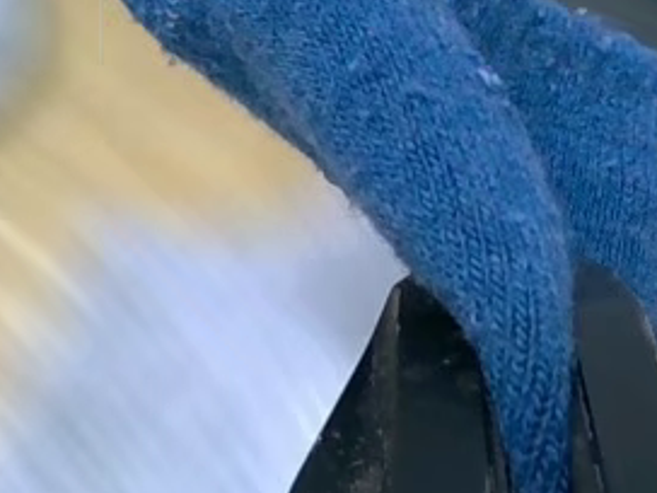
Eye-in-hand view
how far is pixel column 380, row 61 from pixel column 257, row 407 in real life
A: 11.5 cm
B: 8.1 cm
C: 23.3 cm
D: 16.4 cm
A
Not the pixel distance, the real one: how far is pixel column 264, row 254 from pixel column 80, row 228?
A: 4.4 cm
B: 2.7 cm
A
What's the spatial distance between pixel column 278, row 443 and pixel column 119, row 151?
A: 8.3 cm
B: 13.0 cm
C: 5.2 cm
A
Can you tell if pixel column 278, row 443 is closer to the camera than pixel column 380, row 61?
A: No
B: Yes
A
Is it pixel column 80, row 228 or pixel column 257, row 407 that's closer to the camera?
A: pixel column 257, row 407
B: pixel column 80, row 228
A
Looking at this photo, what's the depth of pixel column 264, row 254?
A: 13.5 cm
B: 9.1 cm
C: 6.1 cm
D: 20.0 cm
D
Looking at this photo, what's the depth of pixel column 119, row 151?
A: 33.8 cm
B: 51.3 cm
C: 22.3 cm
C
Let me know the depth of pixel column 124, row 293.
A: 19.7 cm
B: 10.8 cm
A
